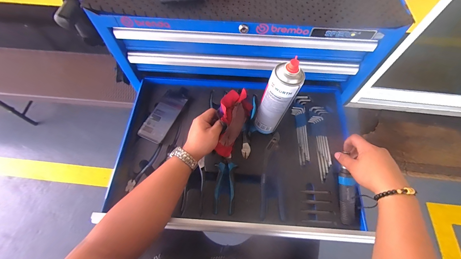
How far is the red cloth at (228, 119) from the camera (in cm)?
51.5
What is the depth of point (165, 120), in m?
0.591
